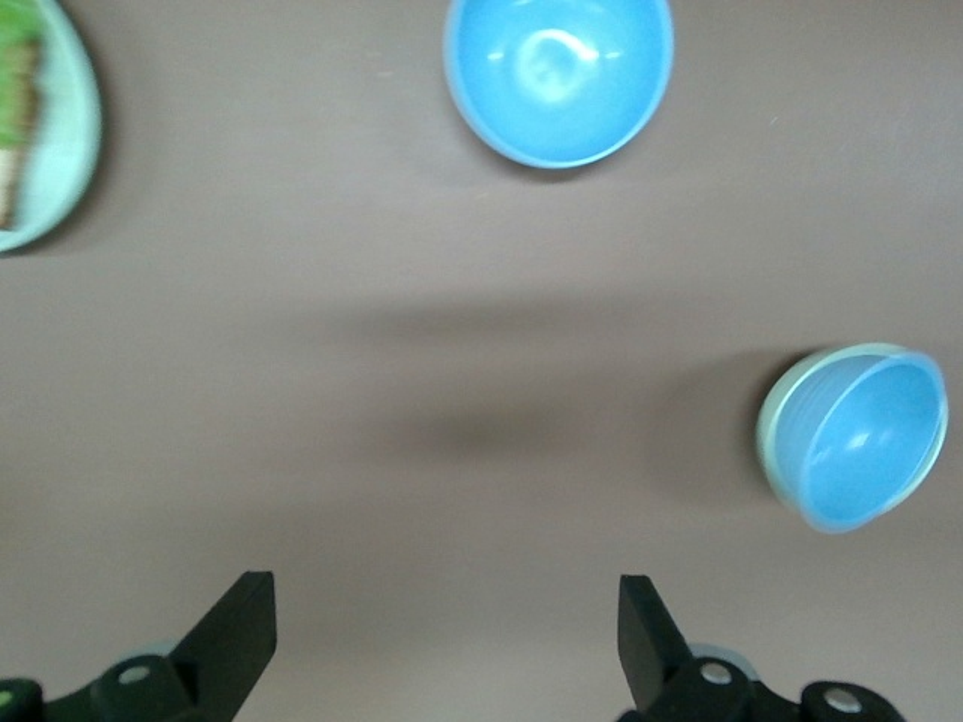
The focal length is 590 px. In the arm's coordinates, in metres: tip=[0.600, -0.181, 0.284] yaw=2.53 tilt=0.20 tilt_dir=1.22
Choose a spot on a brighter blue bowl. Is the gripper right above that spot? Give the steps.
Brighter blue bowl: pixel (557, 81)
Spot straight below the gripper: (451, 347)
Offset right in the picture ≈ 0.079 m
Offset up in the picture ≈ 0.182 m
Picture right, in the arm's axes = (cos(yaw), sin(yaw)) = (cos(2.53), sin(2.53)) = (-0.819, 0.574)
Picture up, in the arm's axes = (-sin(yaw), cos(yaw)) = (-0.574, -0.819)
Move = offset right × picture right + offset up × picture up = 0.079 × (-0.819, 0.574) + 0.182 × (-0.574, -0.819) = (-0.169, -0.104) m
New position = tip + move = (0.600, -0.181) + (-0.169, -0.104) = (0.431, -0.285) m
Distance to move = √((-0.169)² + (-0.104)²) = 0.198 m
Lined up (within 0.02 m)? 0.198 ≥ 0.02, so no
